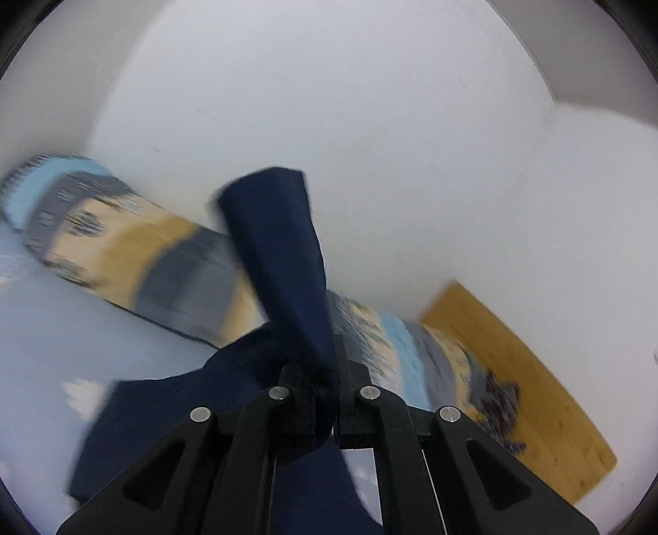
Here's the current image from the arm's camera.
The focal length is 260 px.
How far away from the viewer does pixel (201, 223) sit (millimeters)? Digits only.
901
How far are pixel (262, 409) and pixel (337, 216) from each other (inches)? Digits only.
38.8
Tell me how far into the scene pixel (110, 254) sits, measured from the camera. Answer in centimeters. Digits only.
40.0
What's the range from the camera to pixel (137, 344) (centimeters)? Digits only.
39.5
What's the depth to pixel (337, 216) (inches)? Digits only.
40.0
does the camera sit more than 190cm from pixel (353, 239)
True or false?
False
